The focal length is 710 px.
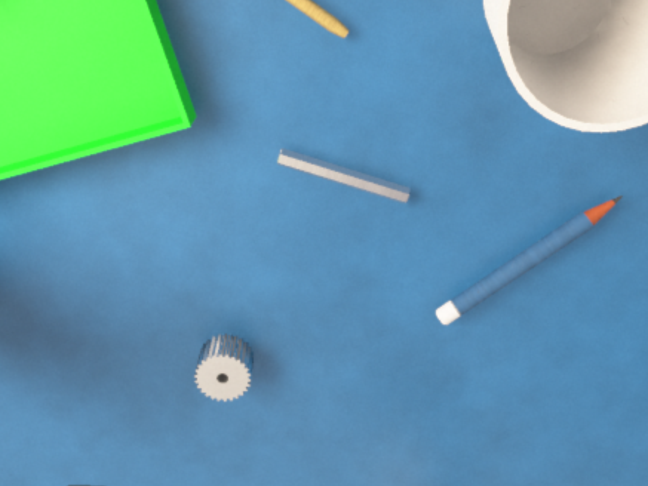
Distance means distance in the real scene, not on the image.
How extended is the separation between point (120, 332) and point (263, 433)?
0.104 m

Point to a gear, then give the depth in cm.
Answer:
[224,368], 37.2 cm

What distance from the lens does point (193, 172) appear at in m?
0.351

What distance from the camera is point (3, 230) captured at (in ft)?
1.187

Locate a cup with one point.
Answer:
[616, 11]

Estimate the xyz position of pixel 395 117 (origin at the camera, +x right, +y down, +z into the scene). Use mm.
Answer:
(34, -60, 341)

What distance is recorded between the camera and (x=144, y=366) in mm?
397

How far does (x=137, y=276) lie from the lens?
0.374 meters

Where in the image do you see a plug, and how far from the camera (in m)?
(301,2), 0.313 m

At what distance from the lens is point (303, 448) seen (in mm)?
422

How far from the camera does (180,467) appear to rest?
1.401ft

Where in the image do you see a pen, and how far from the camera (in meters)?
[522, 263], 0.364 meters

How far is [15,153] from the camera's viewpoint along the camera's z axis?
1.123 ft

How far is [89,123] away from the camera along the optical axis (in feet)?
1.105

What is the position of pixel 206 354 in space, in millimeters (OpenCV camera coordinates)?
(-63, 60, 376)
